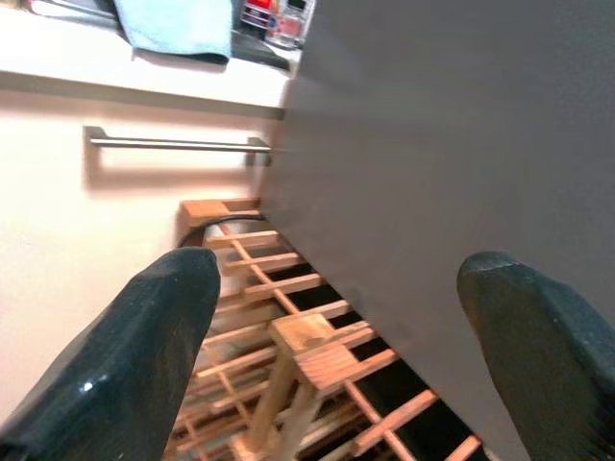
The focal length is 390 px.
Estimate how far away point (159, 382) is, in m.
0.067
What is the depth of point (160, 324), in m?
0.067
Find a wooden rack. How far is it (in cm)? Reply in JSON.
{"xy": [289, 351], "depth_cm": 34.9}
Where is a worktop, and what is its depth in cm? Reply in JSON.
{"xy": [114, 62], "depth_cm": 34.2}
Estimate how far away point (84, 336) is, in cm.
6.2
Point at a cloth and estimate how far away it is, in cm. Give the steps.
Location: (177, 25)
Edges: (123, 31), (231, 31)
Span in pixels = 231 - 123 = 108 px
True span ≈ 10.5 cm
Depth = focal length · true span / span in pixels = 390 · 10.5 / 108 = 37.9 cm
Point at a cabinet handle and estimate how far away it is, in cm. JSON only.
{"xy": [173, 145], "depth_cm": 39.9}
